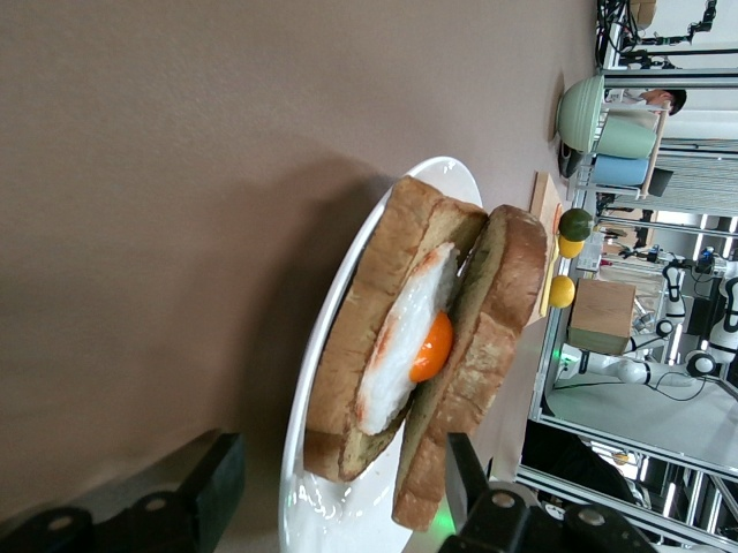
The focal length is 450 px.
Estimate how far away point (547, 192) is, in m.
0.672
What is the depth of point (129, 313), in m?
0.117
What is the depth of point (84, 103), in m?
0.098
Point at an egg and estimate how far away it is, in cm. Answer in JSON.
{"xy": [416, 334], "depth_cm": 18.0}
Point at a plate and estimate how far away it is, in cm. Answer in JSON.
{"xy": [326, 517], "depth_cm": 20.3}
